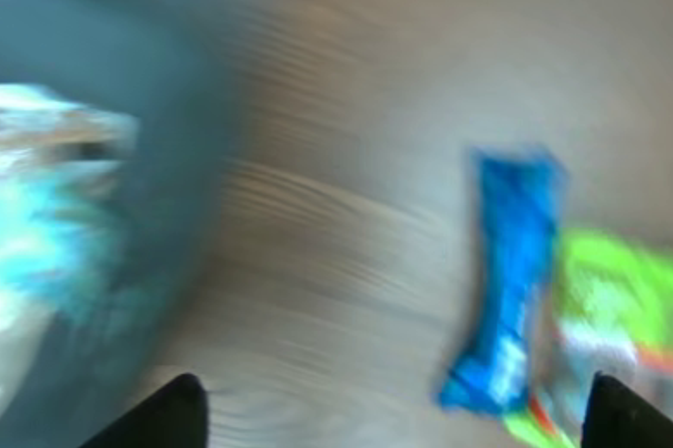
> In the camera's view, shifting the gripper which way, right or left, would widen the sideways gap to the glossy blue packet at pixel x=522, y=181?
left
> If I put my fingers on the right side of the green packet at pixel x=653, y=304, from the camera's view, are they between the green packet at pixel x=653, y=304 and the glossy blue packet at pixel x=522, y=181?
no
